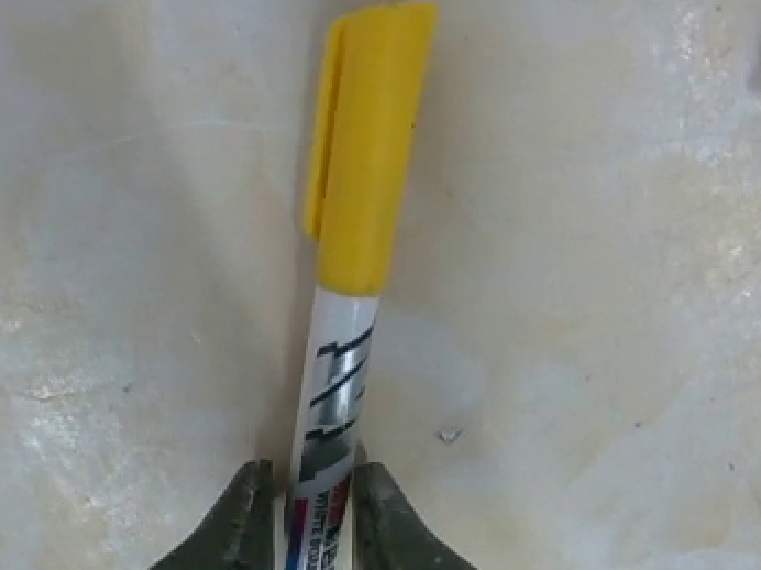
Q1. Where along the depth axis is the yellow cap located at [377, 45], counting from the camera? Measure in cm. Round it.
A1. 12 cm.

